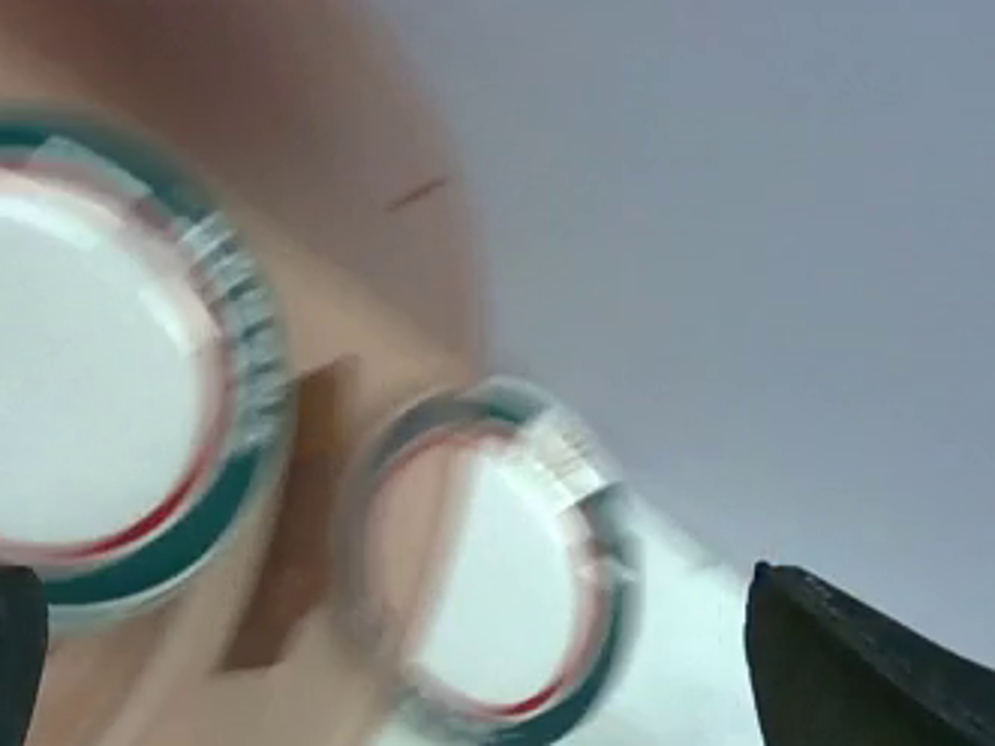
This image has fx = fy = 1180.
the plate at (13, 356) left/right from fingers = left: 5.9 in
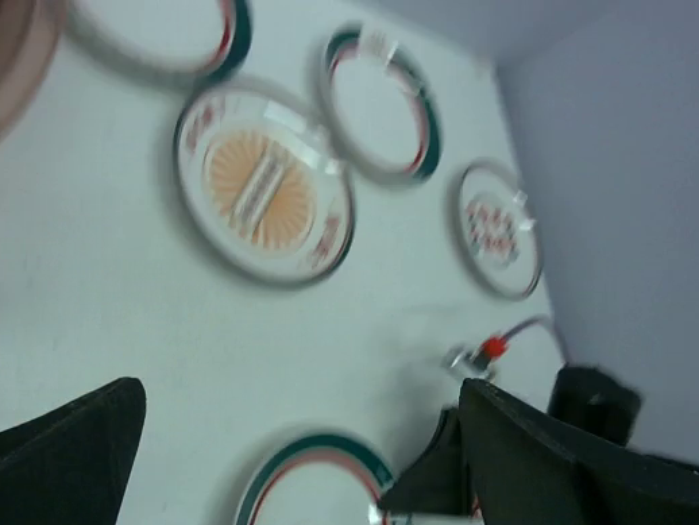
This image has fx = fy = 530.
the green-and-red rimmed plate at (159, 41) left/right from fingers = left: 5.2 in
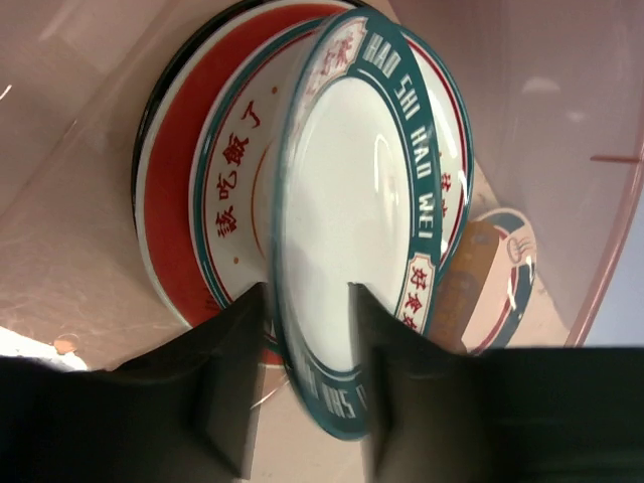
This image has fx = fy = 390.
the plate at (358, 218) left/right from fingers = right: 0.9 in
